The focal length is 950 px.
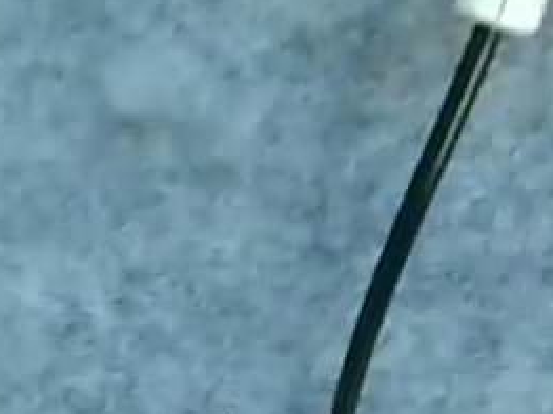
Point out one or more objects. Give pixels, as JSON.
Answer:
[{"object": "sleek black cord", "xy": [360, 343]}]

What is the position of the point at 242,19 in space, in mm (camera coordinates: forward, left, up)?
(128, 4, 24)

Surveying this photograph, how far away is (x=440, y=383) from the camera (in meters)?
0.136

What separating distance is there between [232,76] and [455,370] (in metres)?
0.052

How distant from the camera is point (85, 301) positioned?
139 mm

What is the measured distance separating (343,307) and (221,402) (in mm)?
24

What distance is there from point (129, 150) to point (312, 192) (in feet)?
0.085

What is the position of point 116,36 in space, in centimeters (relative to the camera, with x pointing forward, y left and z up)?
(13.0, 2.1, 2.2)

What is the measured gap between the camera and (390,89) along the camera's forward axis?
0.419ft

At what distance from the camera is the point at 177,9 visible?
12.8 cm

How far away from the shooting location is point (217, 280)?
13.6 centimetres

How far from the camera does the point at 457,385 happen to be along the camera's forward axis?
136mm

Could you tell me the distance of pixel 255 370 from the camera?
0.138m

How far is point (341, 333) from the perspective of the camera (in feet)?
0.445

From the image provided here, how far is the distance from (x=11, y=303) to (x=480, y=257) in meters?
0.068

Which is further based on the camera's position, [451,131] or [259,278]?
[259,278]
